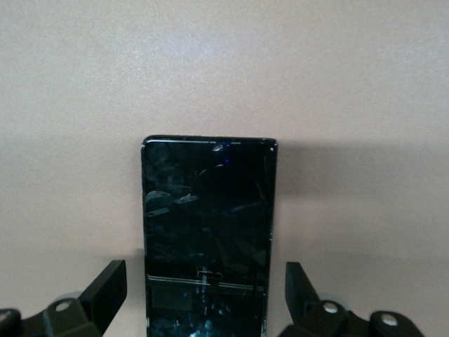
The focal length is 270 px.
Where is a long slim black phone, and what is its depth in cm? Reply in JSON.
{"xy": [209, 185], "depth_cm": 14.1}
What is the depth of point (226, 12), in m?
0.14
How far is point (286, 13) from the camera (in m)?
0.14
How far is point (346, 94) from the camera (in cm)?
14.3
